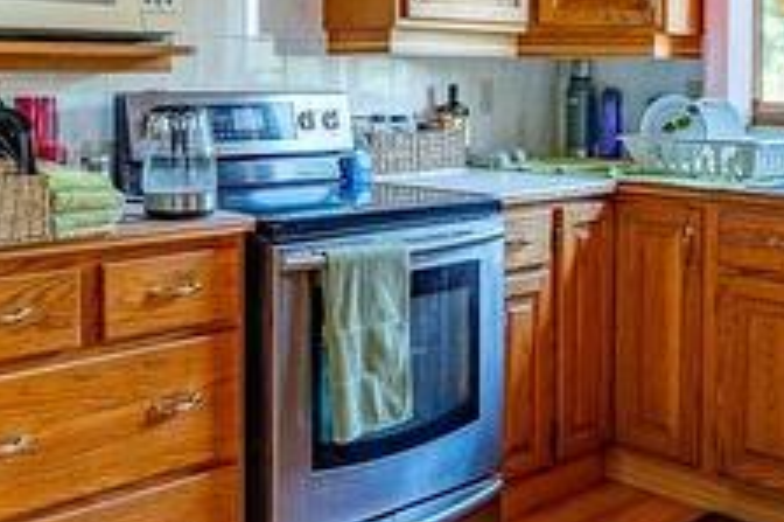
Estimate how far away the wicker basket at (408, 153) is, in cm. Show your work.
Endpoints: (362, 146), (466, 146)
Physical size ≈ 31.7 cm
Size in the image = 466 - 362 = 104 px
Focal length ≈ 1070 px
Depth = focal length × physical size / size in the image = 1070 × 31.7 / 104 = 326.1 cm
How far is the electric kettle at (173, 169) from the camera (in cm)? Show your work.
Endpoints: (178, 107), (178, 219)
Physical size ≈ 26.2 cm
Size in the image = 219 - 107 = 112 px
Depth = focal length × physical size / size in the image = 1070 × 26.2 / 112 = 250.3 cm
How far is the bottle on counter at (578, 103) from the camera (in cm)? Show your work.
Endpoints: (582, 59), (576, 157)
Physical size ≈ 34.4 cm
Size in the image = √((582 - 576)² + (157 - 59)²) = 98 px
Depth = focal length × physical size / size in the image = 1070 × 34.4 / 98 = 375.6 cm
